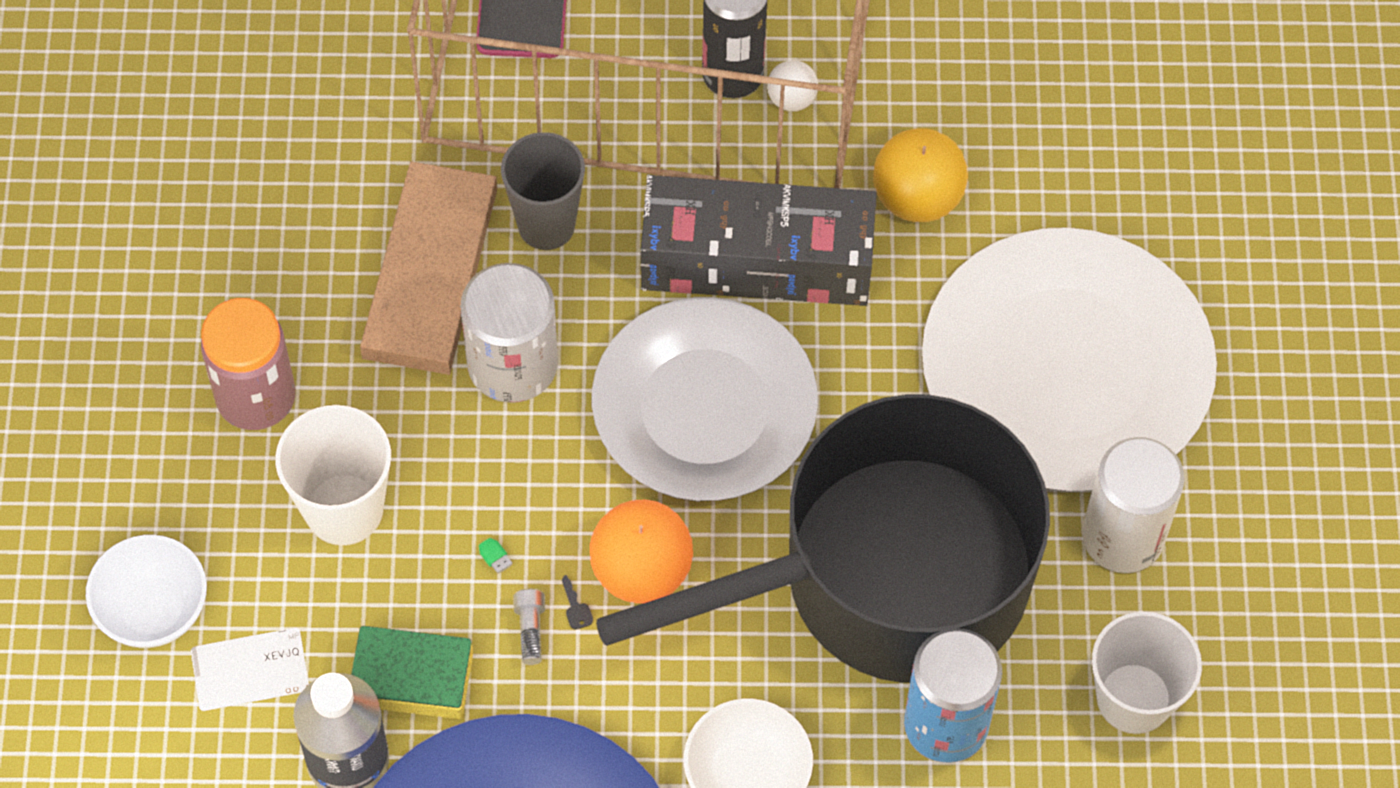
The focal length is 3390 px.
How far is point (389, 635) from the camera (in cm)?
264.3
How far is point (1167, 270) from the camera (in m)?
2.81
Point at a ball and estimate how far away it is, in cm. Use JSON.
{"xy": [793, 94], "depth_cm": 285.6}
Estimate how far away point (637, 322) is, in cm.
277.7
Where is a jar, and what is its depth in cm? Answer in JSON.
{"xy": [247, 364], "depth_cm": 264.8}
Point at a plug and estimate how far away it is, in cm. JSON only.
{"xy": [494, 555], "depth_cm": 269.6}
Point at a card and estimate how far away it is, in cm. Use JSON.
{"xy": [249, 669], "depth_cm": 266.1}
